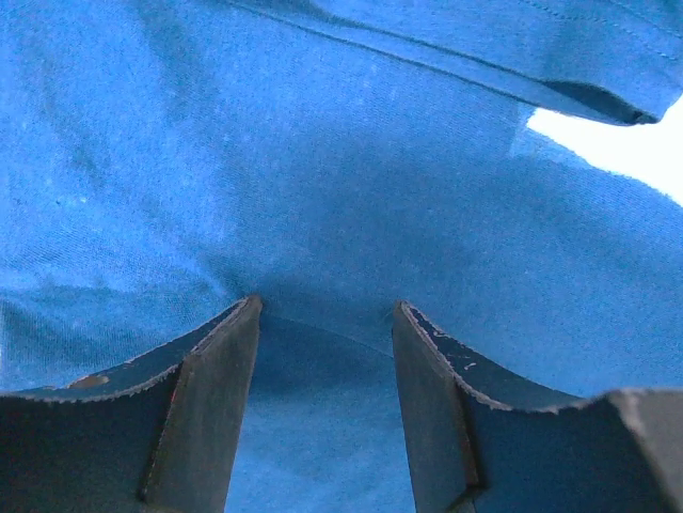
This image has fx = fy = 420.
Query: How far from the camera would you say the spot at pixel [490, 313] is? Answer in a sentence.
Result: Relative to the camera, the spot at pixel [490, 313] sits at a depth of 156 millimetres.
Query: Distance of the spot at pixel [397, 123] from the lens? Answer in a sentence.
Result: The spot at pixel [397, 123] appears at a camera distance of 134 millimetres.
Query: From the camera, how far is the spot at pixel [334, 408]? Answer in a sentence.
Result: In this image, the depth of the spot at pixel [334, 408] is roughly 170 millimetres.
Query: Estimate the distance that separates the spot at pixel [215, 368] and the spot at pixel [284, 251]. Answer in a sentence.
Result: The 3D distance between the spot at pixel [215, 368] and the spot at pixel [284, 251] comes to 52 millimetres.
Query: Is the spot at pixel [206, 50] at less than 50 millimetres from the camera?
Result: No
